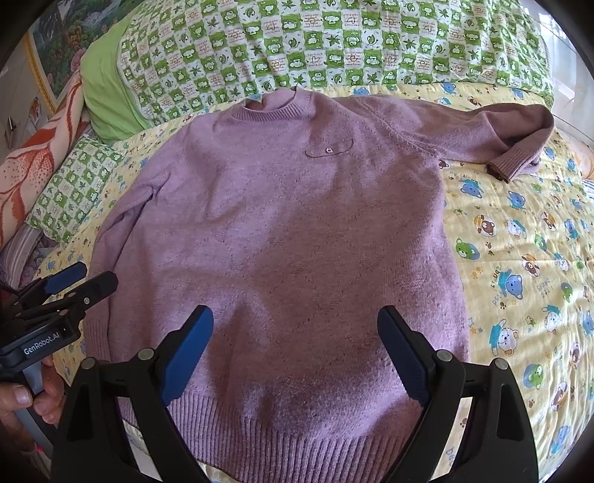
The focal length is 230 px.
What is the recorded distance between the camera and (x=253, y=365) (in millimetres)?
137

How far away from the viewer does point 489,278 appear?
143 millimetres

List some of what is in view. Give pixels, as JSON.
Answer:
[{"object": "bed", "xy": [520, 238]}, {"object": "framed painting", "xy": [56, 48]}]

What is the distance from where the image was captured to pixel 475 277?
149 mm

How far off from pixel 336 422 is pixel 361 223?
0.540 ft

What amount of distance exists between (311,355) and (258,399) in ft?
0.15

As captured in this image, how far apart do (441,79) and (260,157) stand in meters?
0.40

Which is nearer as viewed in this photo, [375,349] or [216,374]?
[375,349]

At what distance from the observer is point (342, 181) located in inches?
9.76

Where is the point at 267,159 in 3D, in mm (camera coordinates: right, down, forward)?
(-39, -117, 295)

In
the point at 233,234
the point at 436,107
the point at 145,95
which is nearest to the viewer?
the point at 233,234

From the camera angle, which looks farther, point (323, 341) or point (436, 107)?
point (436, 107)

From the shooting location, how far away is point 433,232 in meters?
0.16

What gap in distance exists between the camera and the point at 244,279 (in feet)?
0.65

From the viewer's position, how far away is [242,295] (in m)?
0.19

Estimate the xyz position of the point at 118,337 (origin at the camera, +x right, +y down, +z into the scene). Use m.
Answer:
(-0.214, 0.111, 0.198)

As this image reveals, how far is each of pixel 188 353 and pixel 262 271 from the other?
12.6cm

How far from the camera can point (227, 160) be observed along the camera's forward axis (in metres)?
0.30
